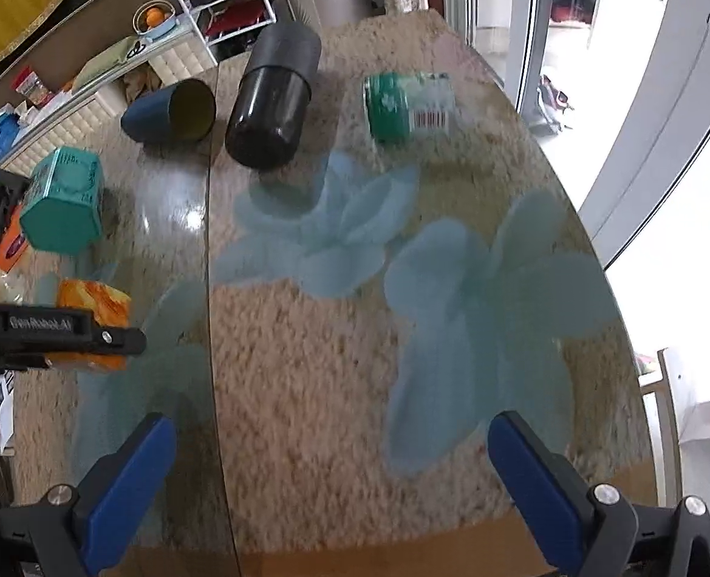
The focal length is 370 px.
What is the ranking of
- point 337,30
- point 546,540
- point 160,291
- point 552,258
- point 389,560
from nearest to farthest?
point 546,540, point 389,560, point 552,258, point 160,291, point 337,30

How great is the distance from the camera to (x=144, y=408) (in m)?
0.27

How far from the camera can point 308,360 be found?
0.27 m

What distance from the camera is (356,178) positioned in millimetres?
324

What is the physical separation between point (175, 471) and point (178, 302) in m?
0.15

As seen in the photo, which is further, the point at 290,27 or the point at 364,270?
the point at 290,27

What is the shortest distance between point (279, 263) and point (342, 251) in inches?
2.08

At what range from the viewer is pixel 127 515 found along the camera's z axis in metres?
0.07

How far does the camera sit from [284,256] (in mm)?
305

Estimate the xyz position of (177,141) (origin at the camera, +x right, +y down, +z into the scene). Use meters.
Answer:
(-0.196, -0.169, 0.363)

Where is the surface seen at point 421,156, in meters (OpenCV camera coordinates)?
(0.062, -0.121, 0.323)

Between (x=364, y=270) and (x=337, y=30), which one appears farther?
(x=337, y=30)

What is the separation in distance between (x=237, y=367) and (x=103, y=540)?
0.22 m

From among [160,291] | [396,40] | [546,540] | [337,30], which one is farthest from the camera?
[337,30]

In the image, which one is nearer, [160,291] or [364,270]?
[364,270]

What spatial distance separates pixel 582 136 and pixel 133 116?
1482mm

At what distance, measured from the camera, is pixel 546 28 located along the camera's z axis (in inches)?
30.65

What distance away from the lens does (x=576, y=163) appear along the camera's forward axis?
3.766 feet

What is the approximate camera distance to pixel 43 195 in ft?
0.90

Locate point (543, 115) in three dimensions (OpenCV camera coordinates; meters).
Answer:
(0.681, -0.625, 1.111)

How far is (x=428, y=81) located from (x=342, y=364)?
0.24 meters

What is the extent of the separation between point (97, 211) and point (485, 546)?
48.4cm

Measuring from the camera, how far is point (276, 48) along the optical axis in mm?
314
